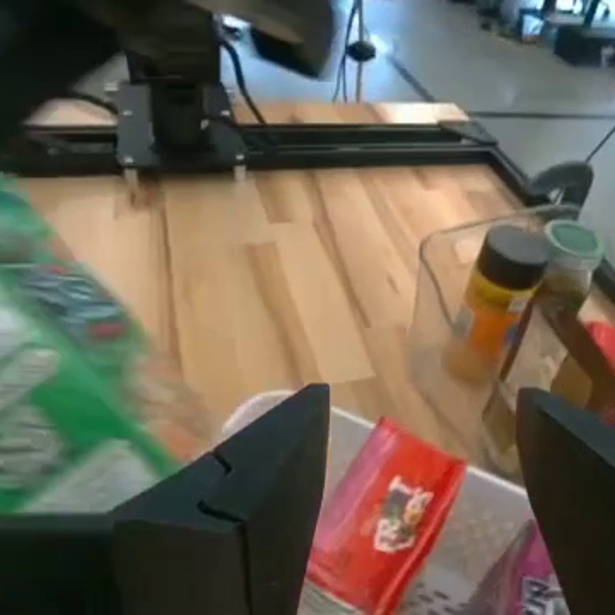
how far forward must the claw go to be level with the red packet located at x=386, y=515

Around 6.3 cm forward.

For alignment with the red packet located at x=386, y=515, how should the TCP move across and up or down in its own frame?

You'd move 0.9 cm left and 8.2 cm down.

